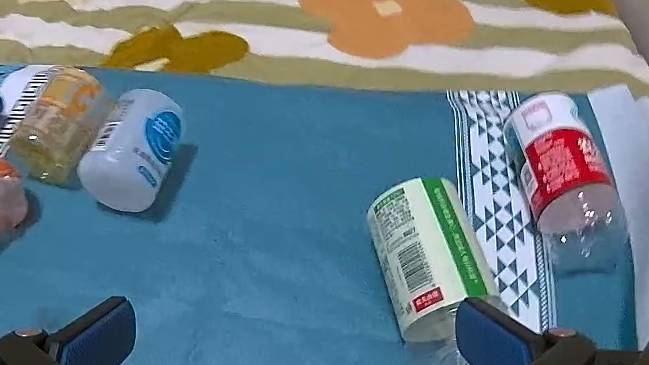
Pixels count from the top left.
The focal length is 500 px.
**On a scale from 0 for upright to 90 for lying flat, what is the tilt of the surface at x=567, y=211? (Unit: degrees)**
19 deg.

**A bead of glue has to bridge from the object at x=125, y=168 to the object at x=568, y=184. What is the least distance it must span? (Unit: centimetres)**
24.1 cm.

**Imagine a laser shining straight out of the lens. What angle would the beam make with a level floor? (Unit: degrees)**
53 deg.

